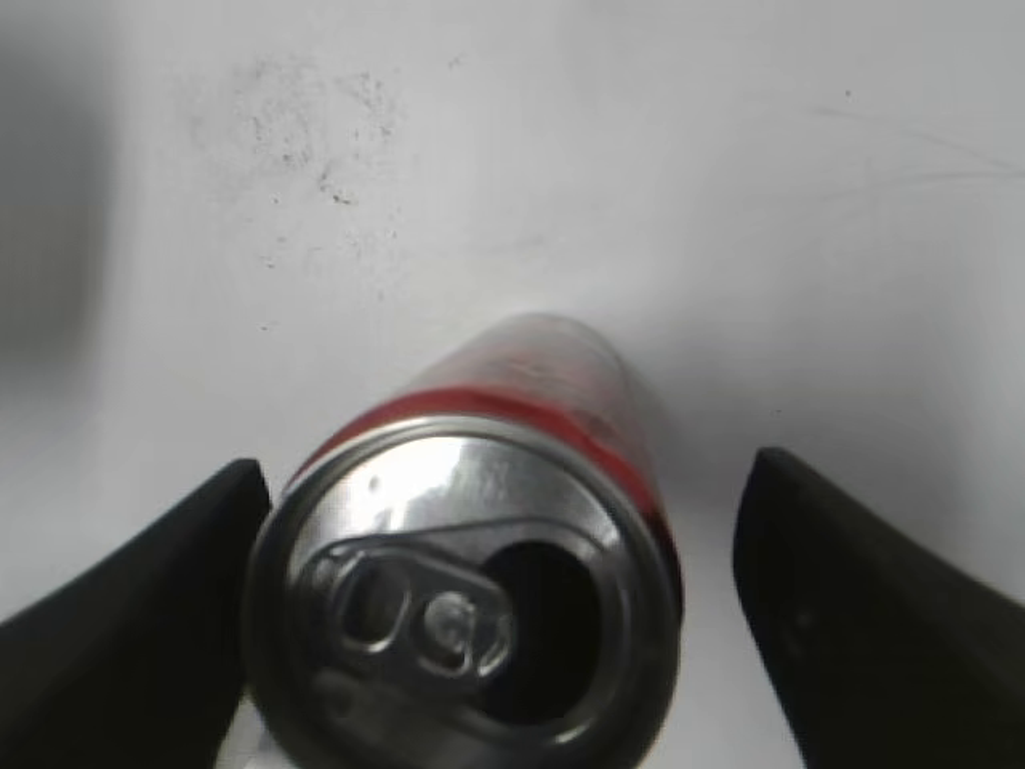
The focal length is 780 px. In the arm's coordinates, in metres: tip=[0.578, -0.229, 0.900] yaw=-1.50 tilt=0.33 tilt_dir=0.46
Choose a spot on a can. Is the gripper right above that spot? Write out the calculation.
Can: at (465, 588)
Where the gripper would land: (508, 520)
Offset right in the picture ≈ -0.003 m
Offset up in the picture ≈ 0.001 m
Picture right, in the arm's axes = (cos(yaw), sin(yaw)) = (cos(-1.50), sin(-1.50)) = (0.071, -0.997)
Picture up, in the arm's axes = (-sin(yaw), cos(yaw)) = (0.997, 0.071)
Move = offset right × picture right + offset up × picture up = -0.003 × (0.071, -0.997) + 0.001 × (0.997, 0.071) = (0.001, 0.003) m
New position = tip + move = (0.578, -0.229) + (0.001, 0.003) = (0.579, -0.226) m
Distance to move = √(0.001² + 0.003²) = 0.003 m
Lined up (within 0.02 m)? 0.003 < 0.02, so yes
